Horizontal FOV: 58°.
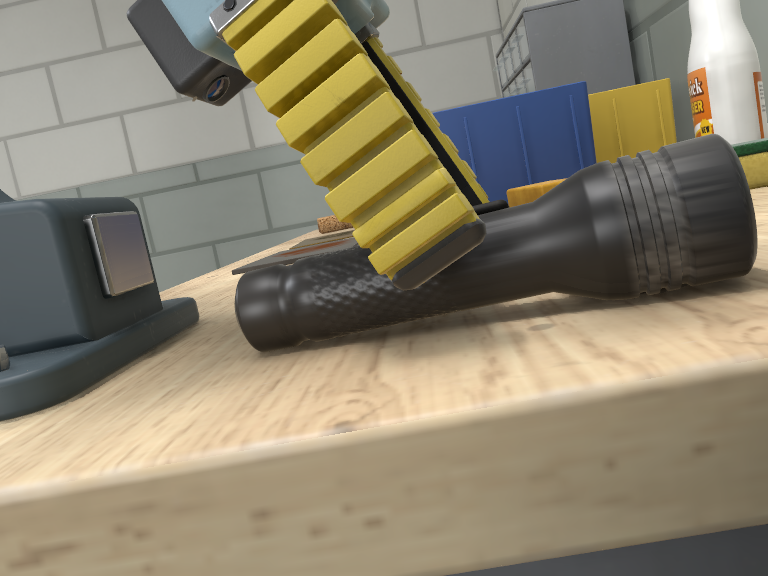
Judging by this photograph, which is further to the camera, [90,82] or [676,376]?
[90,82]

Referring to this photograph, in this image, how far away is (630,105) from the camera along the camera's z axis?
3.073 ft

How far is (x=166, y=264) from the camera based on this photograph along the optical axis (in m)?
2.597

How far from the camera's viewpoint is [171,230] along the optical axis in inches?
101.47

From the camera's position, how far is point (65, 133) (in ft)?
8.351

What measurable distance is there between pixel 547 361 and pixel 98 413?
0.434 ft

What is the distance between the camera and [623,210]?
198mm

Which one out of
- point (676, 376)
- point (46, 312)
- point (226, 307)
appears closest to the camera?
point (676, 376)

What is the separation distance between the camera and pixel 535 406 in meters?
0.145

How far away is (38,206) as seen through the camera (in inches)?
10.09

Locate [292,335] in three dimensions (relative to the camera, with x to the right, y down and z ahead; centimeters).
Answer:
(-3.2, 1.6, 24.0)

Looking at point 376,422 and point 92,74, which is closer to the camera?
point 376,422

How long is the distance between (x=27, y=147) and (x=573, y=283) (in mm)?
2767

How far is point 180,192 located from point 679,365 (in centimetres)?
257.0

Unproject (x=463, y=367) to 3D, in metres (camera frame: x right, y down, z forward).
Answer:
(0.020, 0.020, 0.177)

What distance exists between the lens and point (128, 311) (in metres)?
0.298

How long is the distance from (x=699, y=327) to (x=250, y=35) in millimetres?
147

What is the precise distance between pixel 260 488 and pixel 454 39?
2.478 meters

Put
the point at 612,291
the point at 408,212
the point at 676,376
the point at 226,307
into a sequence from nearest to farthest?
the point at 676,376 < the point at 408,212 < the point at 612,291 < the point at 226,307

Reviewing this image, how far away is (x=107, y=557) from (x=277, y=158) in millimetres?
2448

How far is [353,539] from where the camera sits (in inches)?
5.92

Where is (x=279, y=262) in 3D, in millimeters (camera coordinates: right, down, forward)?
(-101, -25, 670)

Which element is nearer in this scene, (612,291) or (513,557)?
(513,557)
